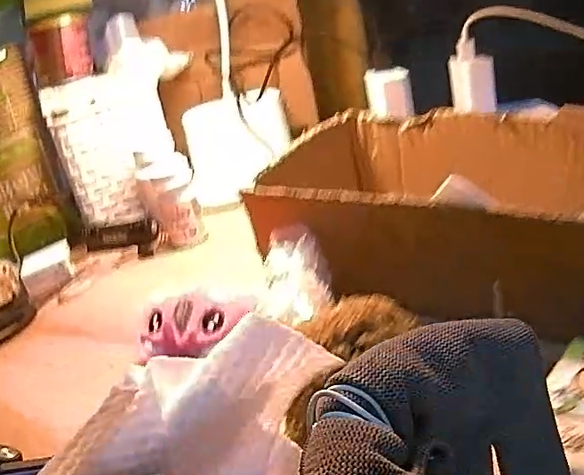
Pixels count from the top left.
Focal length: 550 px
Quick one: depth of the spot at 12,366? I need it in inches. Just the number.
12.9
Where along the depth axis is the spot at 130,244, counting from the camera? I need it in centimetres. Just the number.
43.8
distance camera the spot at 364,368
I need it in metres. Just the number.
0.124
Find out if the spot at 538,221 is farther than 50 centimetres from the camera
no
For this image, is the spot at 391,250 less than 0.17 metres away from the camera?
no
